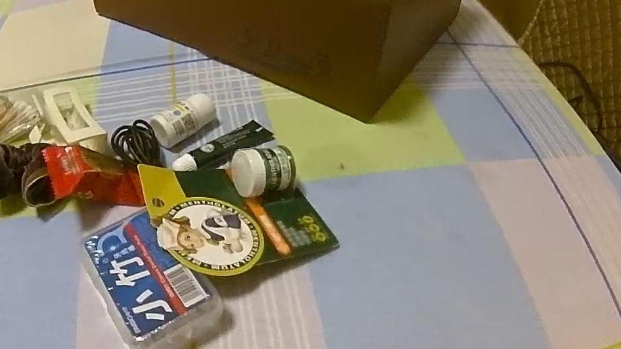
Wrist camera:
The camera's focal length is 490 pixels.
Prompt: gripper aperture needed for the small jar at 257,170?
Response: 2.9 centimeters.

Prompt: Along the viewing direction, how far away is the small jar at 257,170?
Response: 31.2 centimeters.

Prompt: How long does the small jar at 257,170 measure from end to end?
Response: 4.3 centimeters.

